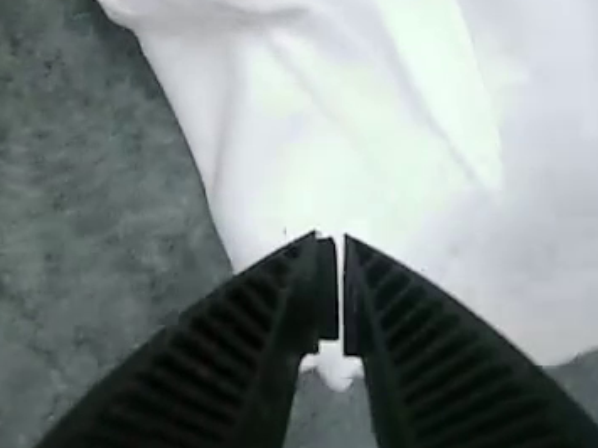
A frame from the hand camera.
(1) What's the depth of the shirt seen at (363,46) in this frame?
Solution: 19.6 cm.
(2) Pick the nearer of pixel (31,93) and pixel (221,374).
Solution: Pixel (221,374).
(3) Range to pixel (29,433)?
Solution: 25.9 cm.
(4) Depth reading at pixel (177,187)?
Solution: 21.9 cm.
(5) how far is it the shirt seen at (363,46) to pixel (517,219)
Solution: 7.0 cm.
(6) How far is pixel (236,241) from me, looking through this camera?
Solution: 22.1 cm.
(7) If I'm looking through this camera, how far away is pixel (517,219)?
Solution: 22.1 cm.
(8) What's the z-distance of pixel (379,187) from the camera?
Solution: 20.9 cm.
